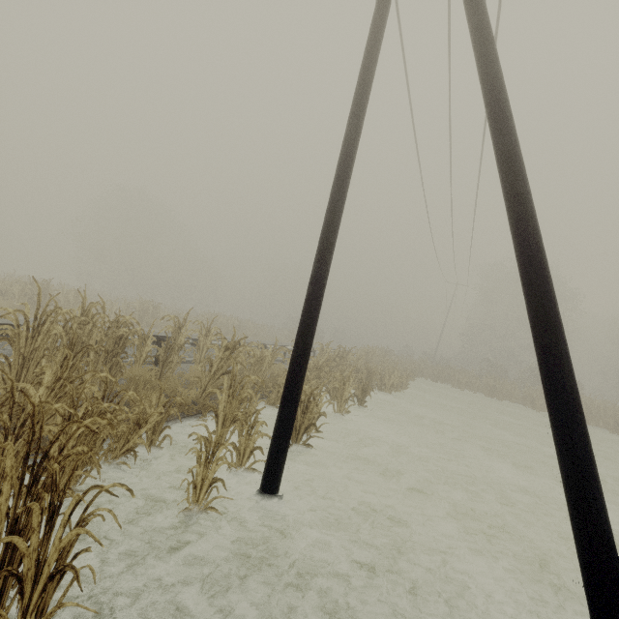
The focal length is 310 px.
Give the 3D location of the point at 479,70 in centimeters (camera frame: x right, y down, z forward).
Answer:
(210, -296, 382)

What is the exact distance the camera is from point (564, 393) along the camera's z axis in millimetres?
2840

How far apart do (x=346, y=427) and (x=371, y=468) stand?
2976 millimetres

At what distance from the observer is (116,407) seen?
12.4 feet

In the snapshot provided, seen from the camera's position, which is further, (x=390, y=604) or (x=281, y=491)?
(x=281, y=491)

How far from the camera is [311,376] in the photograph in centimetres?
1001

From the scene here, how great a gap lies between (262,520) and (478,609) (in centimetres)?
284

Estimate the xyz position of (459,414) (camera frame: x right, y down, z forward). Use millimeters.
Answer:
(8504, 5934, 17500)

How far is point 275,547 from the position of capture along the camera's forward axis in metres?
3.97

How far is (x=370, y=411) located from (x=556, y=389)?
1124 centimetres

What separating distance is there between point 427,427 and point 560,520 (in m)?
6.10

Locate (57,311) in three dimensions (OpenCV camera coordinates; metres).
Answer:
(-4.31, 0.04, 5.29)

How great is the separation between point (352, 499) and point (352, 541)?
1206 mm

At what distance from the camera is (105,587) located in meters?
2.93

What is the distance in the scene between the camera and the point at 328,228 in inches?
180

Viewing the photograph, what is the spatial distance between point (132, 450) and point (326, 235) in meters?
4.09

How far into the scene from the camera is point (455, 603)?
3750 millimetres

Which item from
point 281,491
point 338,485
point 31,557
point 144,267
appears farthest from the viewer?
point 144,267

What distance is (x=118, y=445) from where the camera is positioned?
4164 mm

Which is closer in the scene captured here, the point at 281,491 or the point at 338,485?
the point at 281,491

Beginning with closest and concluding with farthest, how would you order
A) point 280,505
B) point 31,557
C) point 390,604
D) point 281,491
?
point 31,557 < point 390,604 < point 280,505 < point 281,491
